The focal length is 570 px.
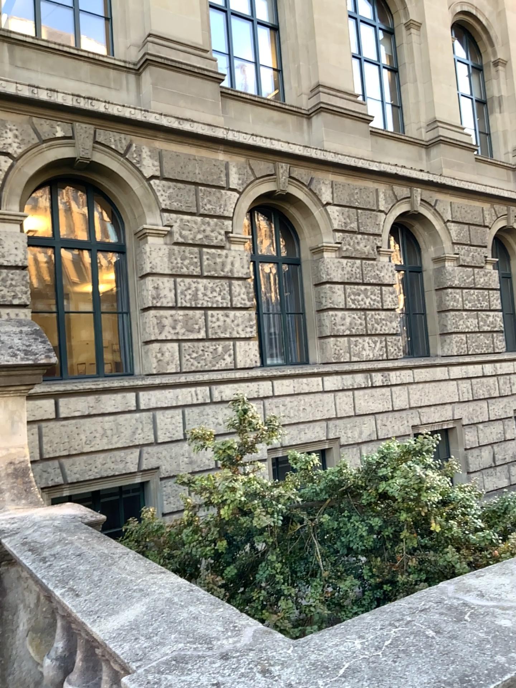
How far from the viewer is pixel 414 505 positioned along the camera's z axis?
8.96 ft

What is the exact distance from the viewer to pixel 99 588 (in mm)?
1721

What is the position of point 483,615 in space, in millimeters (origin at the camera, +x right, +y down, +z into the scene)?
(555, 682, 1402)

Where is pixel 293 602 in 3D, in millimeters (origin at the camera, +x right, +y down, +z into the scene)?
(169, 1244, 2686)

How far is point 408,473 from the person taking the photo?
2742 millimetres

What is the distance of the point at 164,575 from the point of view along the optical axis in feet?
5.81

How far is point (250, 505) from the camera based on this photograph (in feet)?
9.18

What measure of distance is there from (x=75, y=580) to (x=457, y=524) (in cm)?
190

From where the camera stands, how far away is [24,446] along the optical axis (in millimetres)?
3453

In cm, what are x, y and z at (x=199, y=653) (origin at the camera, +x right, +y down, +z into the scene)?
(-13, 71, 129)

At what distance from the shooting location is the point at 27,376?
344 centimetres

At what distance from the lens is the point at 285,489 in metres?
2.95

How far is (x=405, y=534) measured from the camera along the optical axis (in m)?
2.80

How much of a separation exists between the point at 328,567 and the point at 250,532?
0.44 m

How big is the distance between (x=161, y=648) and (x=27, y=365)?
2.46 metres
